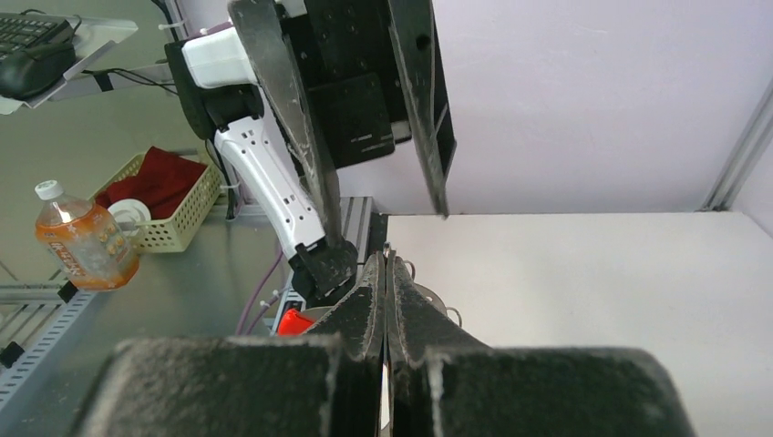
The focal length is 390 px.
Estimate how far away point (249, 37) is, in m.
0.180
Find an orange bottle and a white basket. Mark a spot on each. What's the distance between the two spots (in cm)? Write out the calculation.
Orange bottle: pixel (78, 234), depth ~ 59.7 cm
White basket: pixel (165, 236), depth ~ 71.8 cm
Gap in the image plane ~ 6.6 cm
Depth gap = 71.8 - 59.7 = 12.1 cm
Straight-line distance = sqrt(gap in the image plane**2 + depth gap**2) = sqrt(6.6**2 + 12.1**2) = 13.8 cm
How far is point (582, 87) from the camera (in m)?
0.698
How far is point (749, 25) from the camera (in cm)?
62.4
